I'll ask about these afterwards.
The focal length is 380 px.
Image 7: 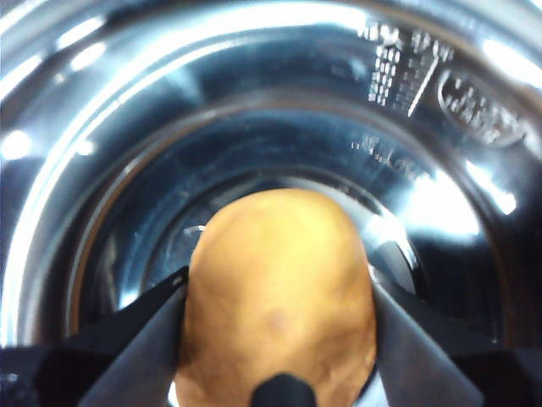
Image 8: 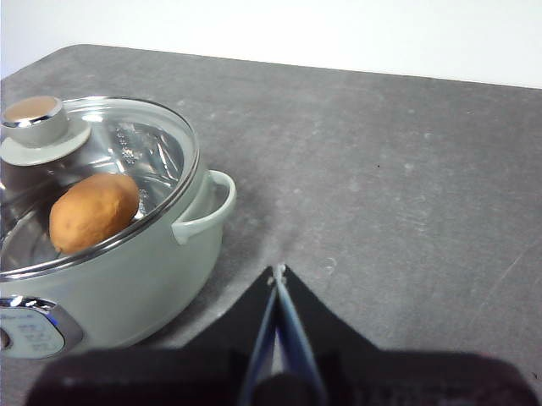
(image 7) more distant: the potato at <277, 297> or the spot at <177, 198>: The spot at <177, 198>
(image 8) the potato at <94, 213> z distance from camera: 0.34 m
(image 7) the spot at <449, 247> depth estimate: 0.14 m
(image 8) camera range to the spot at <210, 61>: 0.82 m
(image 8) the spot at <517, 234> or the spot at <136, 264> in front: The spot at <136, 264>
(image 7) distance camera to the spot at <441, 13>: 0.10 m
